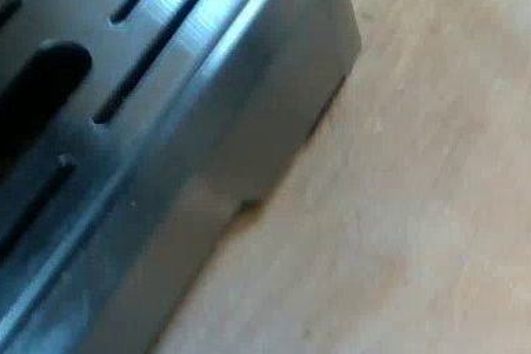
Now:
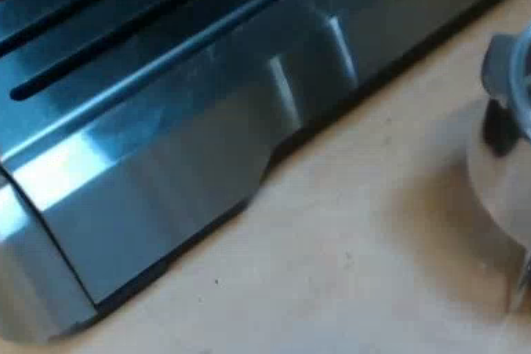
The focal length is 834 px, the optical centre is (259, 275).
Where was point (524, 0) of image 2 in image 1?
[186, 308]
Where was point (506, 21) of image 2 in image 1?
[172, 342]
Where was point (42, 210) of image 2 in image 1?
out of view
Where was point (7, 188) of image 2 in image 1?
out of view
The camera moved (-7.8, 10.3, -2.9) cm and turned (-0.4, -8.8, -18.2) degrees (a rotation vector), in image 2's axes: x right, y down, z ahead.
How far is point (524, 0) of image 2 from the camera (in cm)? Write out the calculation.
Match in image 1: (186, 308)
Lens distortion: small
Without the rotation = (186, 308) rotated by (0.4, 8.8, 18.2) degrees = (306, 298)
Parallax in y = 298 − 0 = 298 px
Pixels from centre = 298 − 275 = 23 px
Depth = (focal length × move down − pixels from centre × move ahead) / parallax = (834 × 10.3 − 23 × (-2.9)) / 298 = (8590.2 − (-66.7)) / 298 = 8656.9 / 298 = 29.0 cm
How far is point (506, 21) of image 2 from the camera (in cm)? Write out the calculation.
Match in image 1: (172, 342)
Lens distortion: small
Without the rotation = (172, 342) rotated by (0.4, 8.8, 18.2) degrees = (283, 326)
Parallax in y = 326 − 21 = 305 px
Pixels from centre = 326 − 275 = 51 px
Depth = (focal length × move down − pixels from centre × move ahead) / parallax = (834 × 10.3 − 51 × (-2.9)) / 305 = (8590.2 − (-147.9)) / 305 = 8738.1 / 305 = 28.6 cm
